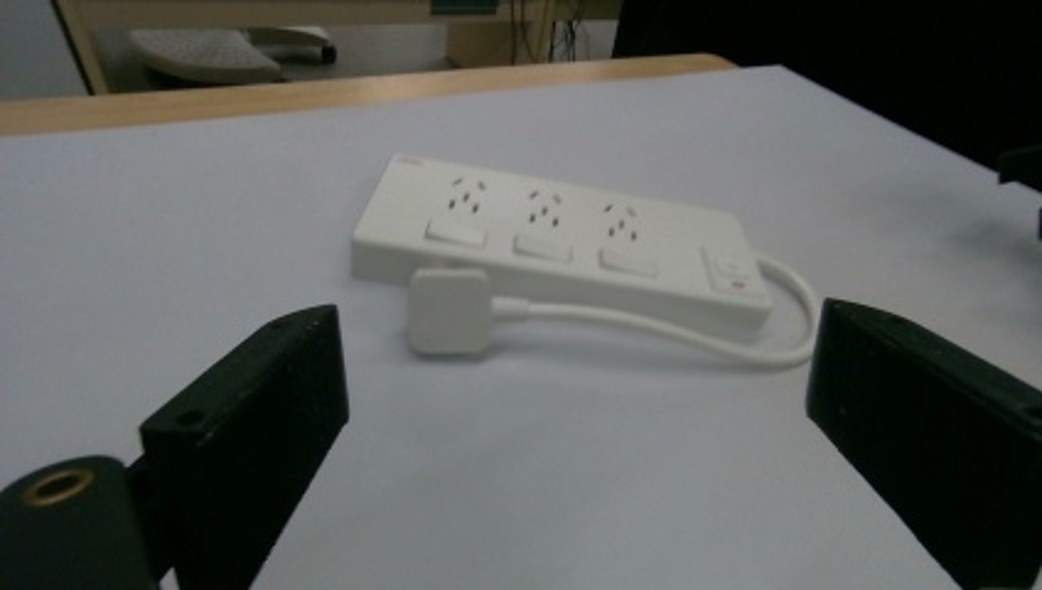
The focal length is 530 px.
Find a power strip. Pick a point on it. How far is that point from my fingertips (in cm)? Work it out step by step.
Where the fingertips would meet: pixel (569, 325), depth ≈ 11.2 cm
Power strip: pixel (568, 244), depth ≈ 27.7 cm
Ahead = object depth − fingertip depth = 27.7 − 11.2 = 16.5 cm
Right of the fingertips ≈ 1.5 cm
Down from the fingertips ≈ -3.2 cm
Distance = √(ahead² + right² + down²) = √(16.5² + 1.5² + (-3.2)²) = 16.9 cm
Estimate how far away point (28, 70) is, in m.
1.137
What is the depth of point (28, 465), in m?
0.176
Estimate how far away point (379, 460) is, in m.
0.197
